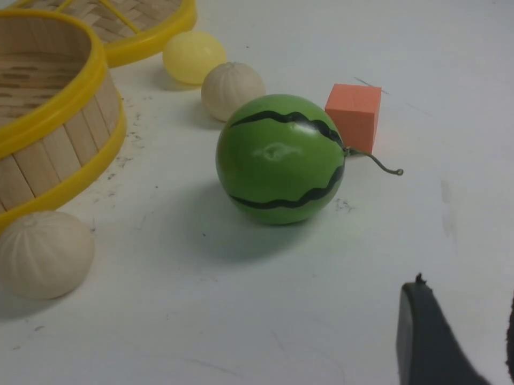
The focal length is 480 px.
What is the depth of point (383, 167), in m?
0.327
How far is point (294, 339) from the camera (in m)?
0.241
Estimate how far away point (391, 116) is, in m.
0.370
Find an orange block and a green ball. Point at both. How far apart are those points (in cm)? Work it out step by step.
Orange block: pixel (352, 108), depth ≈ 31.7 cm
Green ball: pixel (280, 155), depth ≈ 24.7 cm
Difference across the image ≈ 6.0 cm
Depth difference = 31.7 - 24.7 = 7.0 cm
Straight-line distance = sqrt(difference across the image^2 + depth difference^2) = sqrt(6.0^2 + 7.0^2) = 9.2 cm
